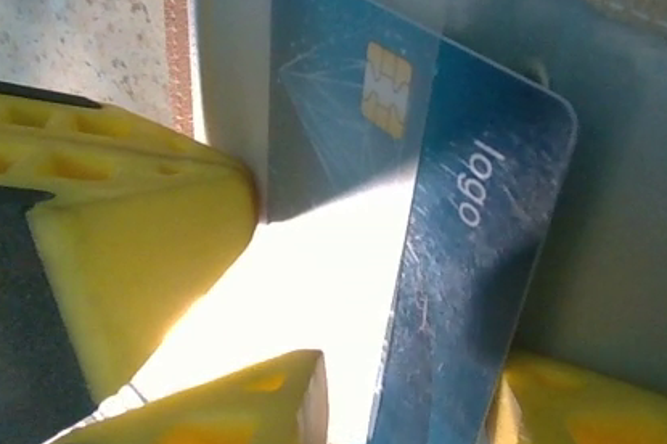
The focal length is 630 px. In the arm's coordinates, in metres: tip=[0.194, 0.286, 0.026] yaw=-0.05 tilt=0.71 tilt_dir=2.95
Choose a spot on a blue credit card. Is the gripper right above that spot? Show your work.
Blue credit card: pixel (373, 95)
Spot straight below the gripper: (437, 354)
Error right in the picture ≈ -0.013 m
Error up in the picture ≈ 0.039 m
Picture right, in the arm's axes = (cos(yaw), sin(yaw)) = (cos(-0.05), sin(-0.05)) = (0.999, -0.050)
Picture up, in the arm's axes = (-sin(yaw), cos(yaw)) = (0.050, 0.999)
Move = error right * picture right + error up * picture up = -0.013 * (0.999, -0.050) + 0.039 * (0.050, 0.999) = (-0.011, 0.040) m
Target = tip + move = (0.194, 0.286) + (-0.011, 0.040) = (0.183, 0.326) m
Distance to move = sqrt((-0.011)^2 + 0.040^2) = 0.041 m
Lined up (within 0.02 m)? 0.041 >= 0.02, so no
